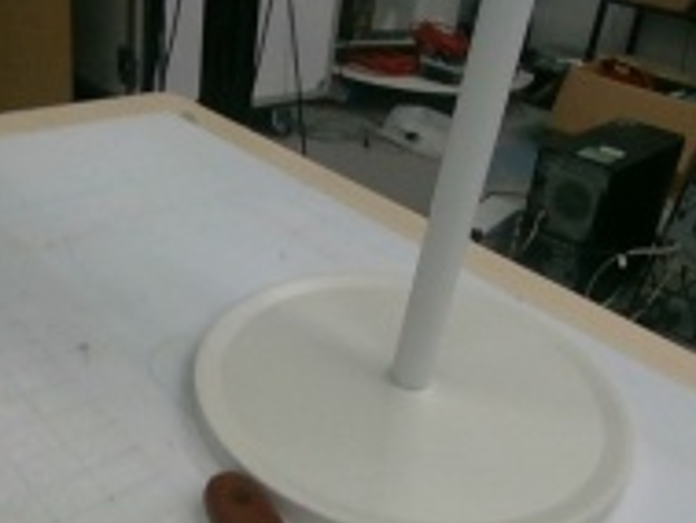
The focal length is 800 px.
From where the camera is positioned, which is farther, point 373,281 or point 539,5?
point 539,5

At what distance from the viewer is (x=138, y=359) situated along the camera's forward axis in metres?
0.391

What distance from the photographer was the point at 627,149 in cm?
174.3

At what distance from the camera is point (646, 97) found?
2455 millimetres

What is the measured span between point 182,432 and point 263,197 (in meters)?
0.271

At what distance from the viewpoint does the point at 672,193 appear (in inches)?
73.89

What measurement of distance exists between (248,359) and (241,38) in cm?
123.4

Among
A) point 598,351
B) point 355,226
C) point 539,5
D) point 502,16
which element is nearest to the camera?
point 502,16

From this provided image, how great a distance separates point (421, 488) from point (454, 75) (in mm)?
2668

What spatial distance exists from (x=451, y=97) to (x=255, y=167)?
240.5 centimetres

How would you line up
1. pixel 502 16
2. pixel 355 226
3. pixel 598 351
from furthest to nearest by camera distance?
pixel 355 226
pixel 598 351
pixel 502 16

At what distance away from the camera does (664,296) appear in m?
1.718

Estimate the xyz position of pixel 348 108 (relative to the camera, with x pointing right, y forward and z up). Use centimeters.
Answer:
(-0.9, 293.3, 55.0)

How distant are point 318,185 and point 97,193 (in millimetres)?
166

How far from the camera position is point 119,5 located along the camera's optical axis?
2186mm

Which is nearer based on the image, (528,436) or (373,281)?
(528,436)

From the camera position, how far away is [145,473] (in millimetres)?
322

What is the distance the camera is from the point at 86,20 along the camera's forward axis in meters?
2.312

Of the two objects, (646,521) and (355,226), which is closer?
(646,521)

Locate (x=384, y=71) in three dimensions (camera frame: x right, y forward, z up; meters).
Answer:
(0.121, 2.893, 0.670)

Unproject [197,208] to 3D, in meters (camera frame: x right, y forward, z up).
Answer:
(-0.107, 0.558, 0.037)

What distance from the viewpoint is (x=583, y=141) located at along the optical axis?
68.58 inches
